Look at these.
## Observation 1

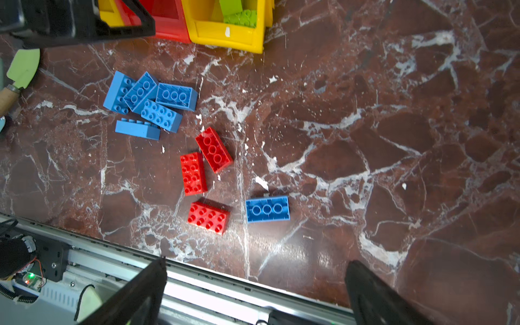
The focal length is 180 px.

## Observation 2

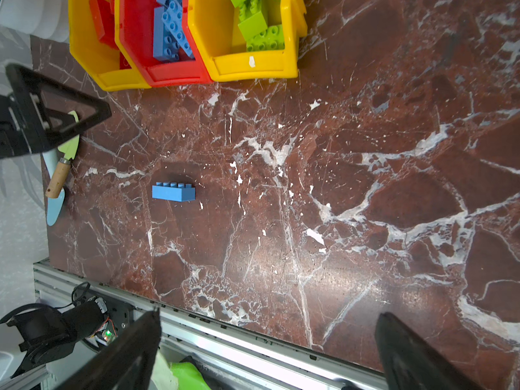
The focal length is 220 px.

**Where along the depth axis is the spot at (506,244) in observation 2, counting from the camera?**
20.9 centimetres.

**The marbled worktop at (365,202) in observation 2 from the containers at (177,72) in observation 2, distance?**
30.5 centimetres.

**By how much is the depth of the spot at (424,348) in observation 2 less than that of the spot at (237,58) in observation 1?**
24.3 centimetres.

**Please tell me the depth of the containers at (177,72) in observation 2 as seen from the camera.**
31.8 centimetres.

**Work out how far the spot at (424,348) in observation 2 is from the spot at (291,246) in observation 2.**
23.7 centimetres.

